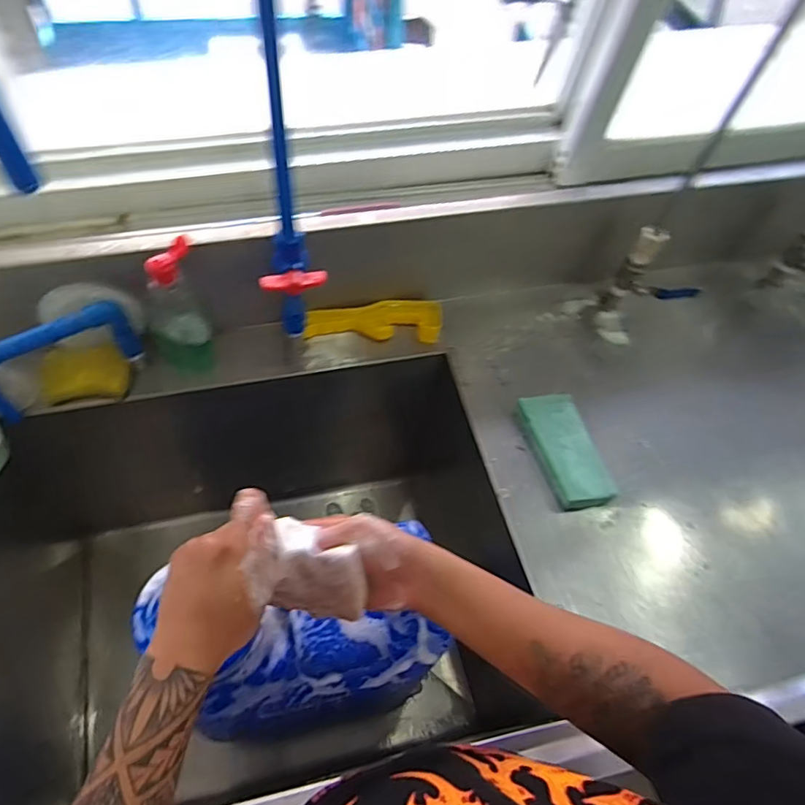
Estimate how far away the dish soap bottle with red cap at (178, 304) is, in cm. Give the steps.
Endpoints: (172, 240), (207, 370)
True size ≈ 15.9 cm
Apparent size = √((207 - 172)² + (370 - 240)²) = 135 px
Focal length ≈ 560 px
Depth = focal length × true size / apparent size = 560 × 15.9 / 135 = 66.0 cm
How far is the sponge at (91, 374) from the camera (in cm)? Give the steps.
Endpoints: (39, 378), (132, 367)
True size ≈ 11.6 cm
Apparent size = √((132 - 39)² + (378 - 367)²) = 94 px
Depth = focal length × true size / apparent size = 560 × 11.6 / 94 = 69.1 cm
